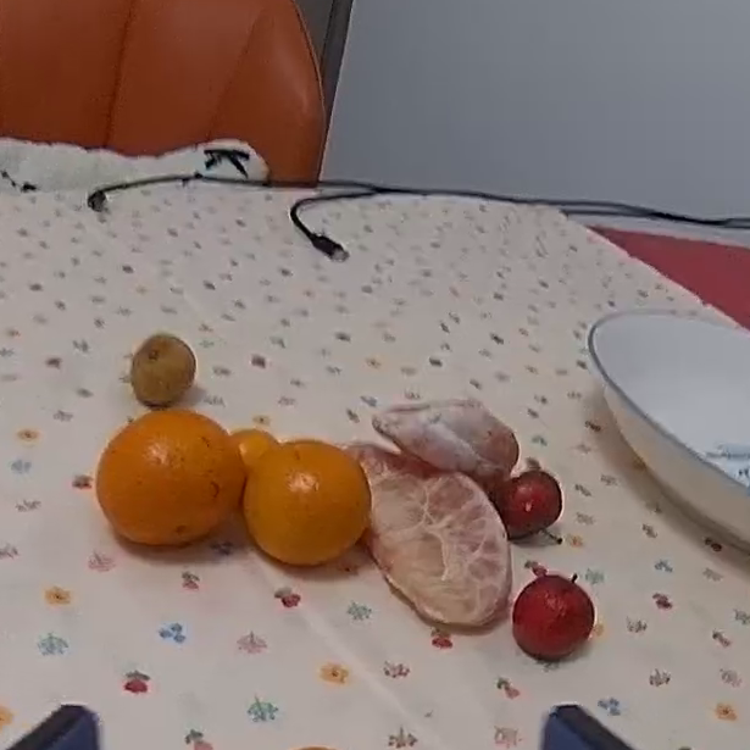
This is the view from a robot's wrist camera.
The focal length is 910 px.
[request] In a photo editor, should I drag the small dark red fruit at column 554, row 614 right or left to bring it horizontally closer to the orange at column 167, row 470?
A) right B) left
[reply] B
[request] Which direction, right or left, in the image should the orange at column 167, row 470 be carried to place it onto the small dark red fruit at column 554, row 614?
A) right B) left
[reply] A
